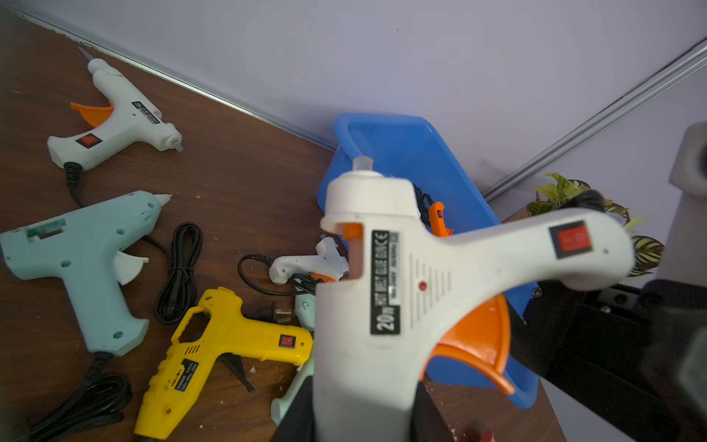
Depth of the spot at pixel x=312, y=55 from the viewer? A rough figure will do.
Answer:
roughly 37 centimeters
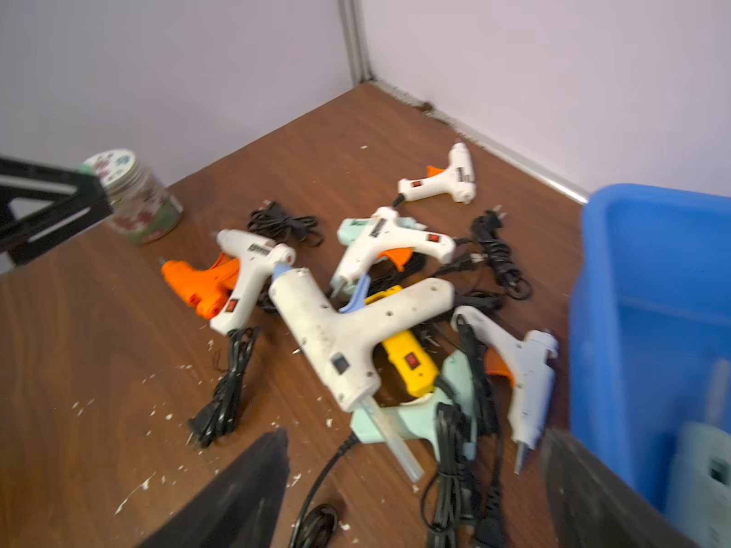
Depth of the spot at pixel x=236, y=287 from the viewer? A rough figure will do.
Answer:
roughly 37 centimeters
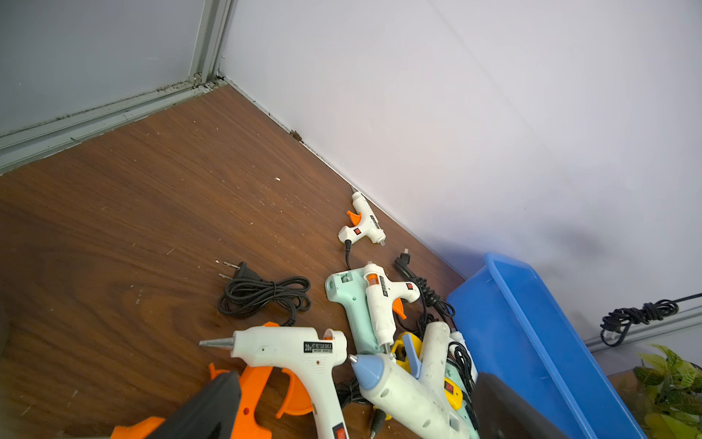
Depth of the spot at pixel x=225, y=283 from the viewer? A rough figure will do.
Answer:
roughly 26 centimeters
